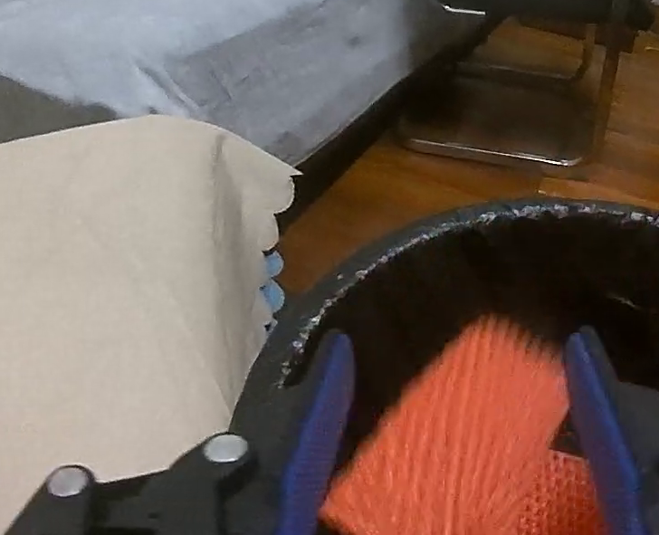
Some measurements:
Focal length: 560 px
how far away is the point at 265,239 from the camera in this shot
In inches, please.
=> 16.9
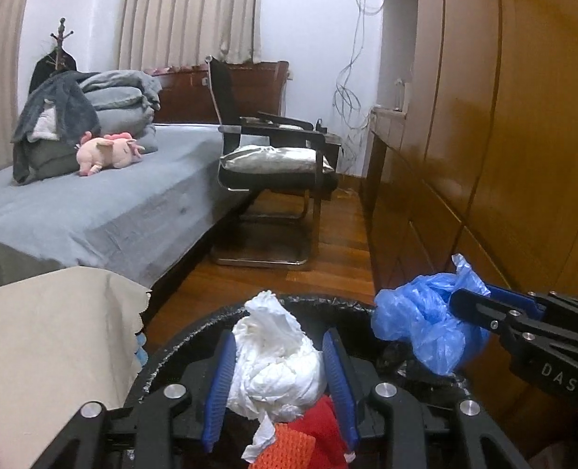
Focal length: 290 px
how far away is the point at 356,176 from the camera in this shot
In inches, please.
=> 92.7
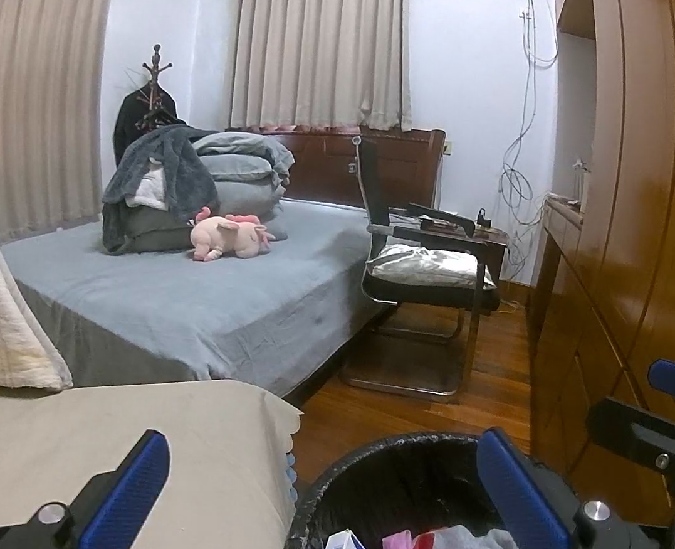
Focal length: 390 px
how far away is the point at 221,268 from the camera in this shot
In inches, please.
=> 49.1
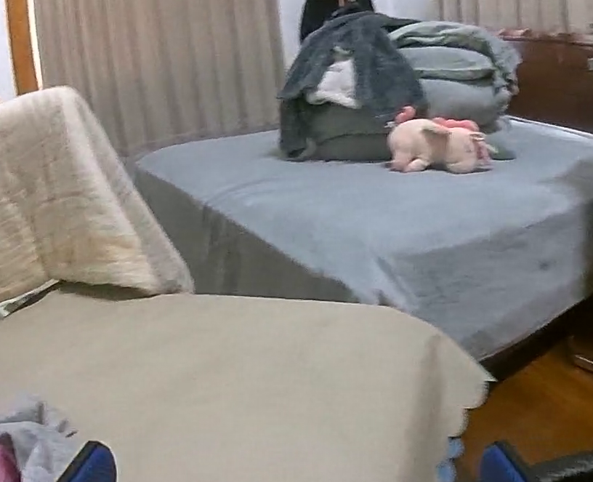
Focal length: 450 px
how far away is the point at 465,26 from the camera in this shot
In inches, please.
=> 51.2
